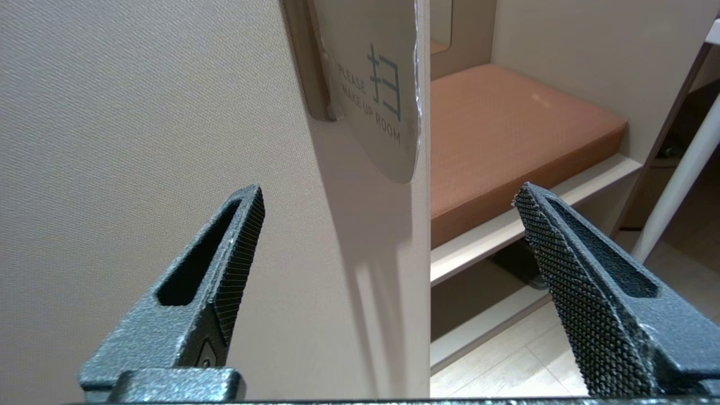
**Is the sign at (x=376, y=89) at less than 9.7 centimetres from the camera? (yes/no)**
no

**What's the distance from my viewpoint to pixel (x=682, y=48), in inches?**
It's about 26.0 inches away.

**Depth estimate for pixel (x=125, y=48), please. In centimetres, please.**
Close to 17.7 centimetres.

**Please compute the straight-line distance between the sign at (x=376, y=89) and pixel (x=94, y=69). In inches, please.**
roughly 5.4 inches

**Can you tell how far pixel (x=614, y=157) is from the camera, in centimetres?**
82.4 centimetres.

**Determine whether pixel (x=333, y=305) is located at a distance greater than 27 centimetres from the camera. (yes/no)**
yes

